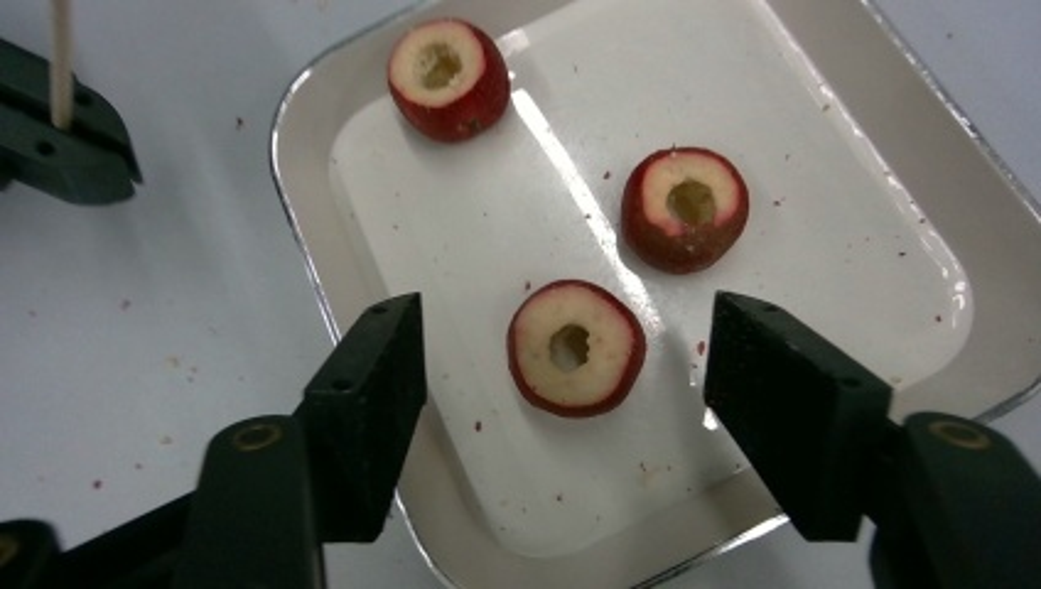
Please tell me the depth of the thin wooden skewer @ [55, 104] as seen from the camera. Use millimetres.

110 mm, roughly.

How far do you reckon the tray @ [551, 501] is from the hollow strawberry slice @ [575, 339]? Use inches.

~1.6 in

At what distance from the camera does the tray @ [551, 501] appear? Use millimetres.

Approximately 127 mm.

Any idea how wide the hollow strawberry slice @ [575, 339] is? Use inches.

Around 1.1 in, I'd say.

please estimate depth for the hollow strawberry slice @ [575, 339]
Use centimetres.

Looks like 11.7 cm.

